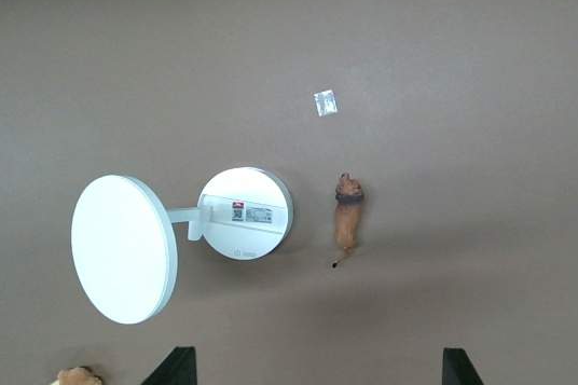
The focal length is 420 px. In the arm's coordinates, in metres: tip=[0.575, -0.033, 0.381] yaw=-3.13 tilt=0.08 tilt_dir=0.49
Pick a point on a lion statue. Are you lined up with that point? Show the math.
Lion statue: at (346, 222)
Spot straight below the gripper: (358, 215)
Offset right in the image ≈ -0.015 m
Offset up in the image ≈ -0.008 m
Image right, in the arm's axes = (cos(yaw), sin(yaw)) = (cos(-3.13), sin(-3.13)) = (-1.000, -0.012)
Image up, in the arm's axes = (-sin(yaw), cos(yaw)) = (0.012, -1.000)
Move = offset right × image right + offset up × image up = -0.015 × (-1.000, -0.012) + (-0.008) × (0.012, -1.000) = (0.015, 0.008) m
Target = tip + move = (0.575, -0.033) + (0.015, 0.008) = (0.590, -0.025) m
Length of the move = √(0.015² + 0.008²) = 0.017 m
Lined up (within 0.02 m)? 0.017 < 0.02, so yes
